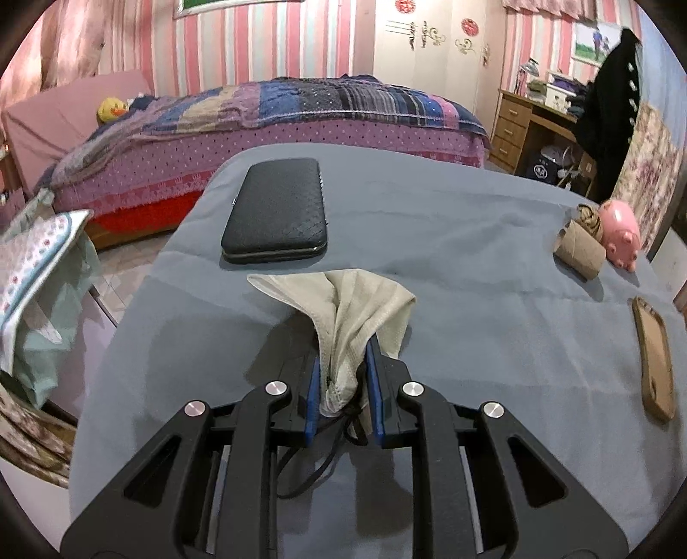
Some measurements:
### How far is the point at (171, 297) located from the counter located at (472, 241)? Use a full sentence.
Going straight from the point at (171, 297) to the counter located at (472, 241) covers 24.2 cm.

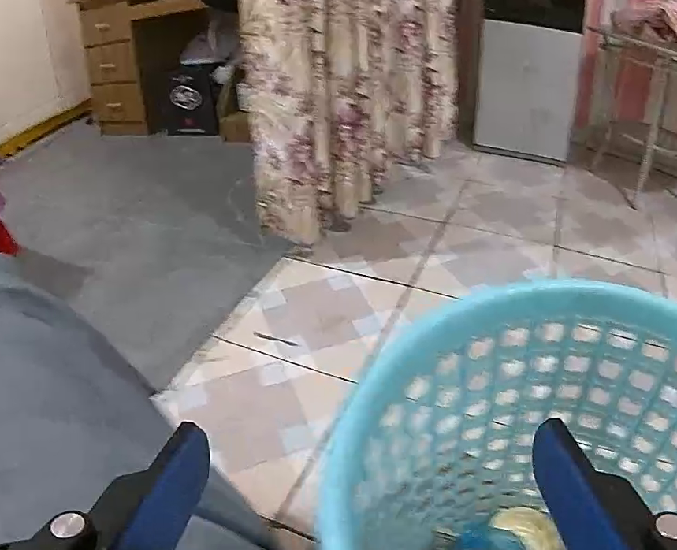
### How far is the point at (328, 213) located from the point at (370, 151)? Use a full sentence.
Going straight from the point at (328, 213) to the point at (370, 151) covers 20.6 cm.

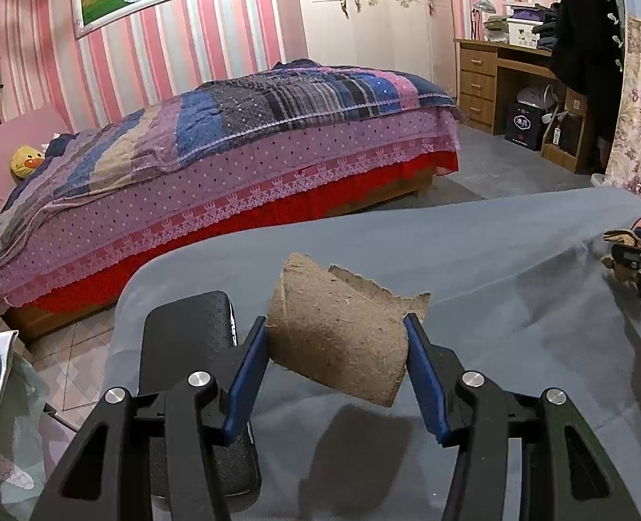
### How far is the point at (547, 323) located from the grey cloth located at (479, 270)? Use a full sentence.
Going straight from the point at (547, 323) to the grey cloth located at (479, 270) covers 7.2 cm.

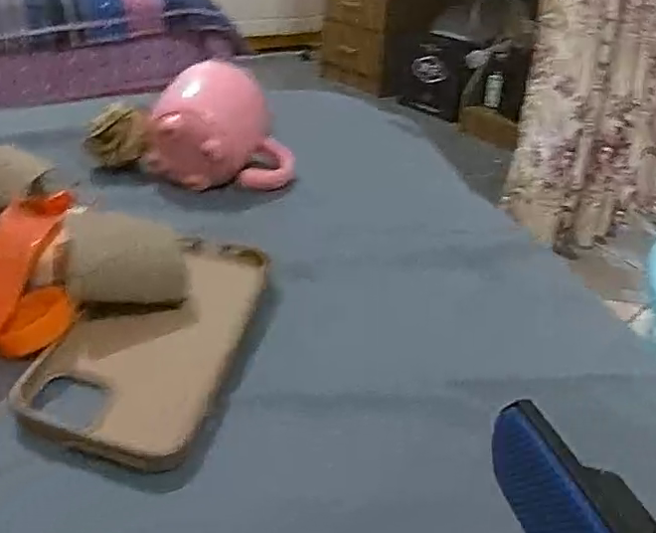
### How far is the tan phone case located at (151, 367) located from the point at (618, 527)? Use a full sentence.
Going straight from the tan phone case located at (151, 367) to the point at (618, 527) covers 21.0 cm.

